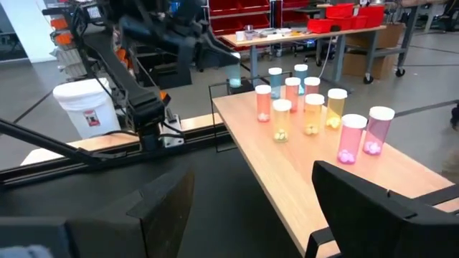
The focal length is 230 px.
The pink bottle at x=381, y=113 lies to the gripper's right.
From the end effector fingertips to the blue bottle at x=300, y=67 it is 423 millimetres.
The pink bottle at x=381, y=113 lies at roughly 285 millimetres from the camera.
